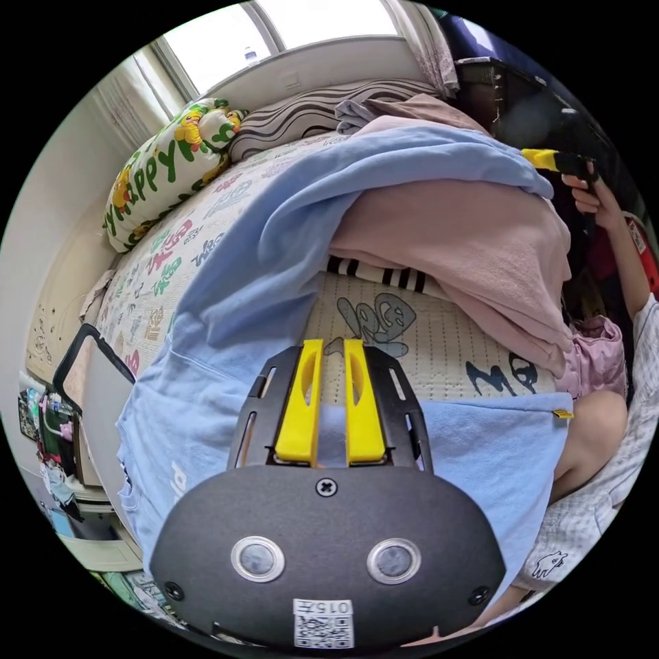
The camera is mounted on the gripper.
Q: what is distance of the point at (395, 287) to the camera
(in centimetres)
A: Approximately 17.9cm.
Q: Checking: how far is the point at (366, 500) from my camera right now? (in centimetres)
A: Approximately 4.1cm.
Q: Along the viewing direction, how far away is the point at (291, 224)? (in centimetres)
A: Approximately 14.7cm.
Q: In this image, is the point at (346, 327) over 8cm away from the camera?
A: Yes.
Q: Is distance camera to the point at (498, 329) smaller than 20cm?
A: Yes.
